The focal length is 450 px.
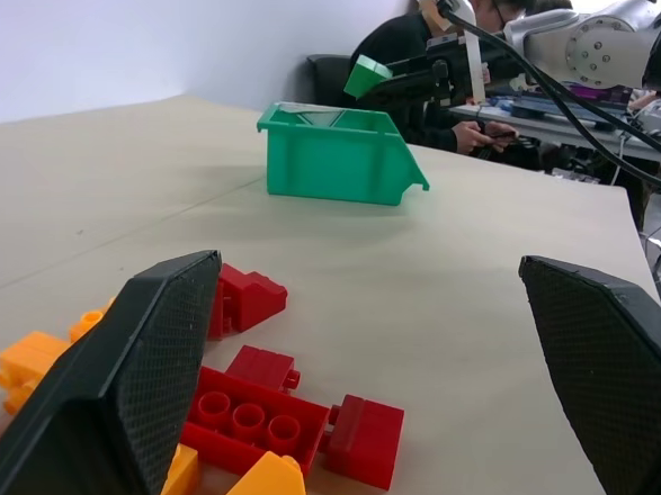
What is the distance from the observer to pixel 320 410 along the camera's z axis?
181mm

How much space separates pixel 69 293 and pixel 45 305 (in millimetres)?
16

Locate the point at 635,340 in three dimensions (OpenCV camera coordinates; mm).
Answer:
(45, 14, 64)

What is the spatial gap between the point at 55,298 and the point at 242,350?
137mm

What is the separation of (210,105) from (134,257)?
586mm

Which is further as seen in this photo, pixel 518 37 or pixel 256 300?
pixel 518 37

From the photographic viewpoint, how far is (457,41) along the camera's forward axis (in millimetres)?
393

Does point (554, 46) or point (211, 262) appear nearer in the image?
point (211, 262)

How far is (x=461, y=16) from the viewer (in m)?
0.377

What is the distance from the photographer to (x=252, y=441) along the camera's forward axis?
0.571 feet

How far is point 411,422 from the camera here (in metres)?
0.209

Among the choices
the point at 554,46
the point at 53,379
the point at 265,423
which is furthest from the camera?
the point at 554,46

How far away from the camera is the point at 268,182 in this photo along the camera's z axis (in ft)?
1.486

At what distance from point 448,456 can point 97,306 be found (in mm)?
216

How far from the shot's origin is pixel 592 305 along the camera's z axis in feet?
0.244

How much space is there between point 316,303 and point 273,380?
97 mm

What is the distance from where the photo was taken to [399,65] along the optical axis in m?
0.434

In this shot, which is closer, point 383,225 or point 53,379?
point 53,379

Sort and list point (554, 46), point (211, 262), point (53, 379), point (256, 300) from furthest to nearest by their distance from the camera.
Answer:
point (554, 46) → point (256, 300) → point (211, 262) → point (53, 379)

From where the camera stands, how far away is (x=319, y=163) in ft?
1.447

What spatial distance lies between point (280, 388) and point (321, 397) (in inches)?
1.14

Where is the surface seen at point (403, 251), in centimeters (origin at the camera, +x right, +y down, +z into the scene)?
(6.2, 0.3, 37.6)

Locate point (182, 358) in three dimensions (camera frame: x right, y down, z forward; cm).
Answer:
(-2.6, 2.0, 7.9)
